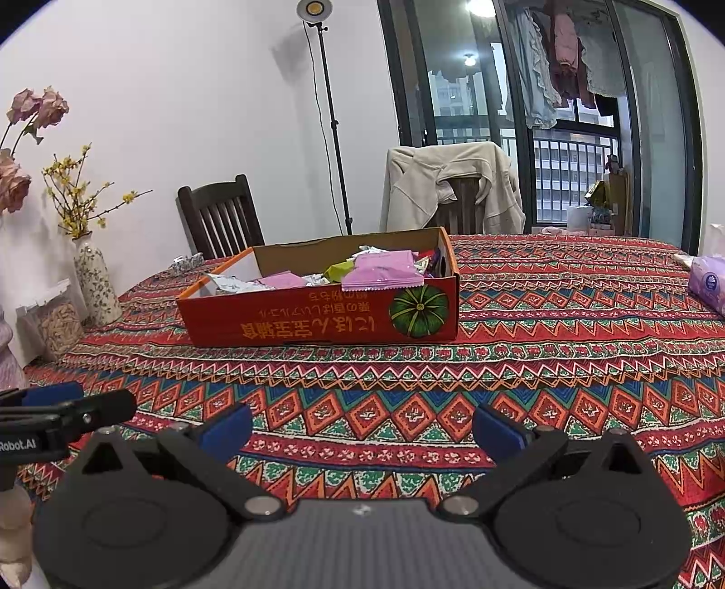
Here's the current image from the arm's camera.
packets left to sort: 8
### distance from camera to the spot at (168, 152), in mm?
829

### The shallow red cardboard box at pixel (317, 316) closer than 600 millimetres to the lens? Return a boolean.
True

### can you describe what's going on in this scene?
a dark gripper is open in front of a table with a colourful patterned cloth, and a red cardboard box of small wrapped packets sits on it. there are flowers and a clear container on the left, with chairs and a floor lamp behind the table. glass doors at the back open toward a balcony with clothes hanging up.

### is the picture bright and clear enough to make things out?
yes, the room is well lit and most things look reasonably sharp.

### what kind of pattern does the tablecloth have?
it has rows of diamonds, triangles and zigzags in red, green, blue and white.

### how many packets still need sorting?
8 packets

